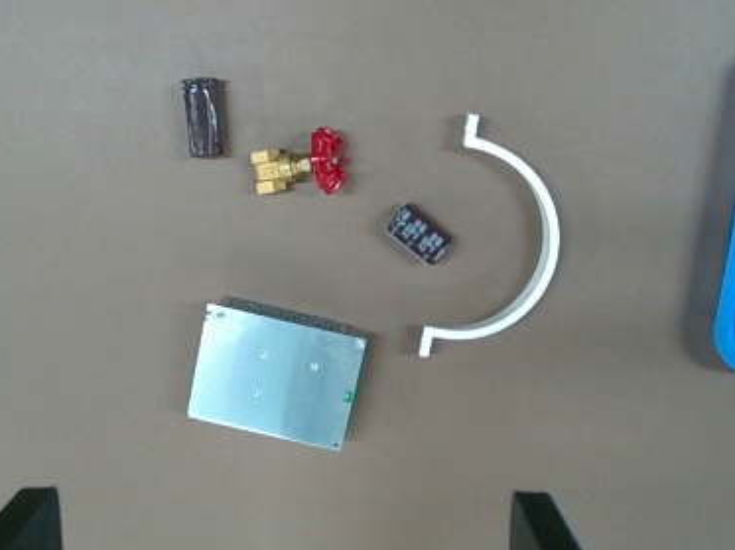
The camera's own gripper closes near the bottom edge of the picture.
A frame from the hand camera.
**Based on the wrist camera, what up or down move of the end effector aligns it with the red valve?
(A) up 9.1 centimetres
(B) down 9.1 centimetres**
A

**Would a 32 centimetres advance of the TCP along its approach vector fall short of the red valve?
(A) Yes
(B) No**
A

